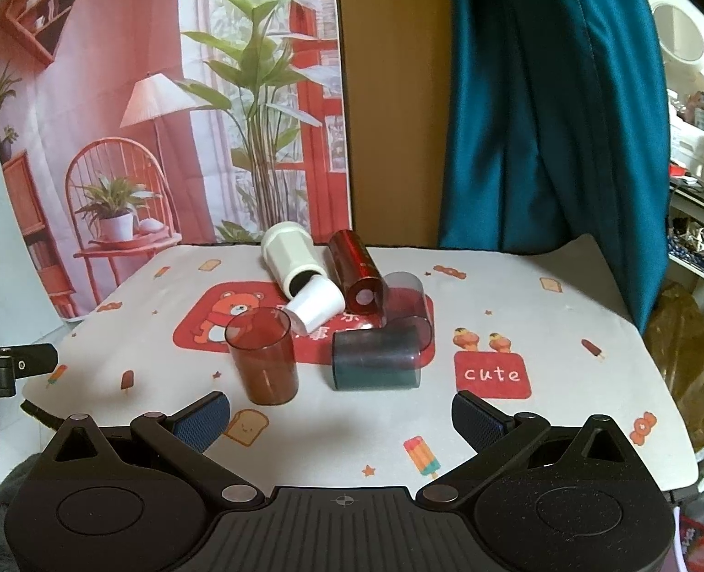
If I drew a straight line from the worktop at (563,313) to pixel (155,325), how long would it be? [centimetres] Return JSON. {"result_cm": 65.4}
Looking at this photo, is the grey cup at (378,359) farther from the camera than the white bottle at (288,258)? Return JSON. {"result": false}
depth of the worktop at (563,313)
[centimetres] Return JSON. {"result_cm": 46.2}
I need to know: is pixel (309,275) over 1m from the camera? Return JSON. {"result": false}
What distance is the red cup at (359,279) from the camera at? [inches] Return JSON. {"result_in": 18.4}
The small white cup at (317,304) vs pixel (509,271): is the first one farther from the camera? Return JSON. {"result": false}
